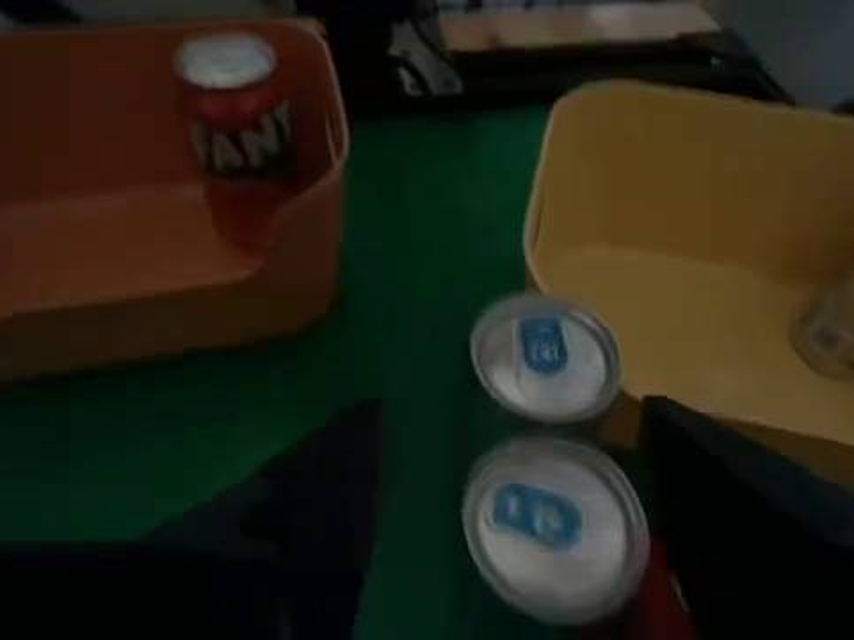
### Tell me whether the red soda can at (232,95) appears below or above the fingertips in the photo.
The red soda can at (232,95) appears above the fingertips in the photo.

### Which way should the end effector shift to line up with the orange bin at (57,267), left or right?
Left, no doubt.

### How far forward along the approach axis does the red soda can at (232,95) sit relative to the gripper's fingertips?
The red soda can at (232,95) is 23.1 centimetres ahead.

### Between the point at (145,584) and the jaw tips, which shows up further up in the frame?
In the frame, the jaw tips appear further up.

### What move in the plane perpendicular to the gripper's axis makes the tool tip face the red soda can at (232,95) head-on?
Approximately 12.2 centimetres left and 6.1 centimetres up.

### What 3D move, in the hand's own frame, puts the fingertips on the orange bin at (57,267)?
Using the gripper's own axes, the move from the fingertips to the orange bin at (57,267) is 26.4 centimetres left, 4.3 centimetres down and 27.1 centimetres forward.

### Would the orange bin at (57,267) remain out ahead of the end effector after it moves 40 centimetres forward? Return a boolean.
False

